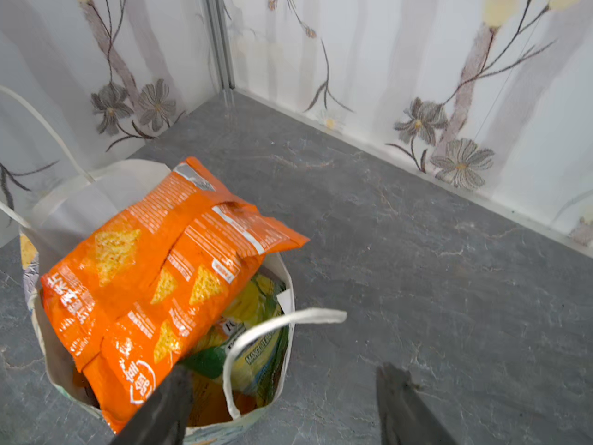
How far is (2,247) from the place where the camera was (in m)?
0.522

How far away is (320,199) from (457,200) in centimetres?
24.9

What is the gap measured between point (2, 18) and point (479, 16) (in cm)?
69.4

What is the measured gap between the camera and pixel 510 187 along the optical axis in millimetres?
582

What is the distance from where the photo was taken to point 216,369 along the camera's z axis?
232mm

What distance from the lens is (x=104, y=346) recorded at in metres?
0.178

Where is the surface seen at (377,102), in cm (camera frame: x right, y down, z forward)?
(16.2, -22.7, 62.8)

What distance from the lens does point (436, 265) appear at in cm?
51.7

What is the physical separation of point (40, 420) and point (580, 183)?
0.832 meters

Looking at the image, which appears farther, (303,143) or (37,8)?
(303,143)

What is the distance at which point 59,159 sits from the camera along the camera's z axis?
0.575m

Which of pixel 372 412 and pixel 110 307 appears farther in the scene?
pixel 372 412

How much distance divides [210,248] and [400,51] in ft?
1.707

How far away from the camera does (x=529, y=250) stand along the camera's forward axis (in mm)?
536

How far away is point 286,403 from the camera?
406mm

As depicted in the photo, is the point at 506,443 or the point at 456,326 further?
the point at 456,326

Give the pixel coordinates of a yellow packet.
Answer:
(250, 304)

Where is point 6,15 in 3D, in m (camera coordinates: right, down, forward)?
(-0.425, -0.283, 0.420)
